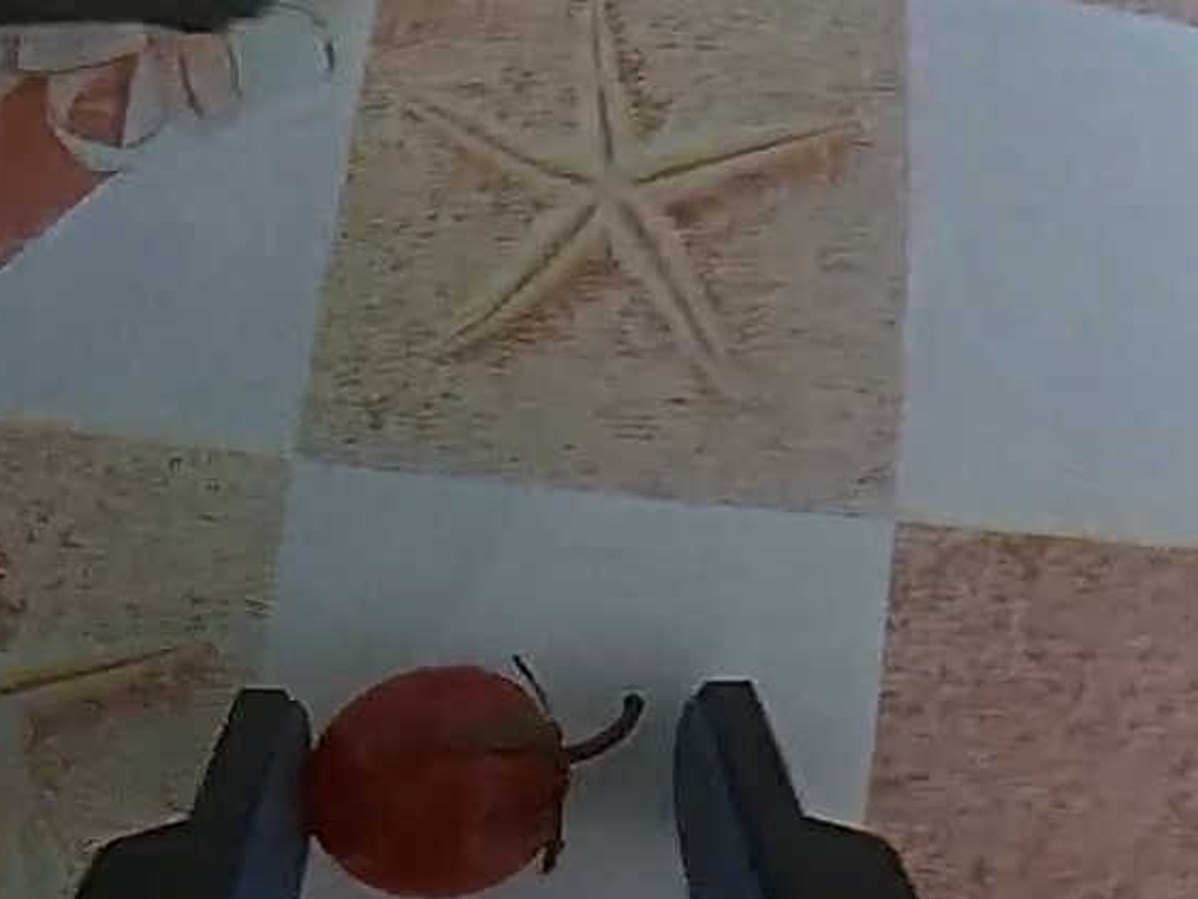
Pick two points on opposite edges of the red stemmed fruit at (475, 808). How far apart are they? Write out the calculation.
Actual size ≈ 2.2 cm
Opposite edges: (475, 663), (475, 895)
Size in the image = 895 - 663 = 232 px
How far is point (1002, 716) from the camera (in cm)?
12.4
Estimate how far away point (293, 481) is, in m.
0.139
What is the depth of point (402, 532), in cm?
13.6
